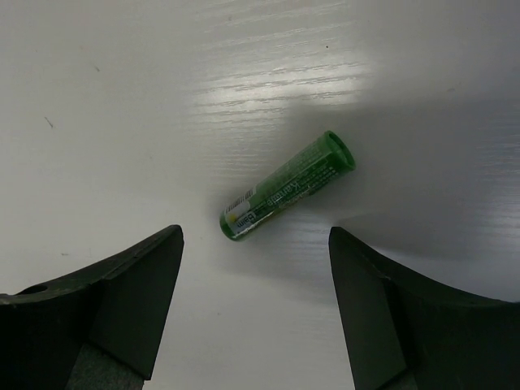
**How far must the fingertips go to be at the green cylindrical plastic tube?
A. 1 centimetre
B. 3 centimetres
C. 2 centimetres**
B. 3 centimetres

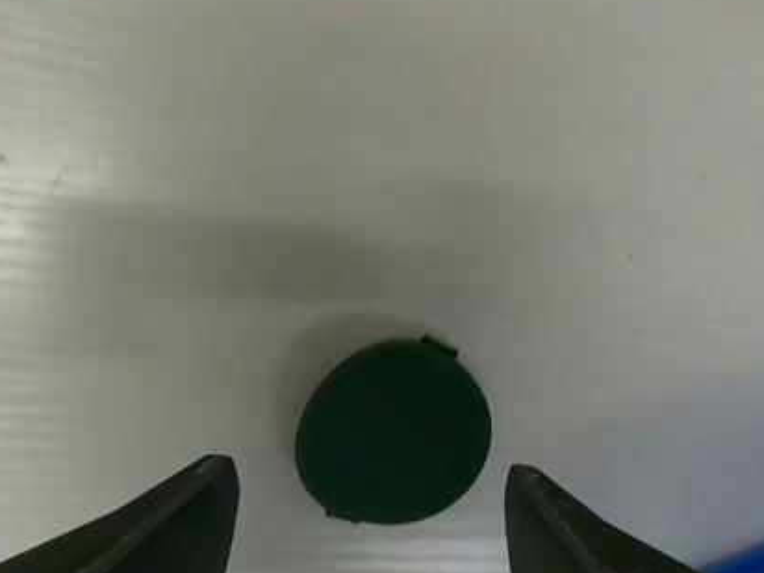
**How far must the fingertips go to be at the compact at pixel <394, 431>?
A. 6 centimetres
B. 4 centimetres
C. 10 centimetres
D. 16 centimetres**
B. 4 centimetres

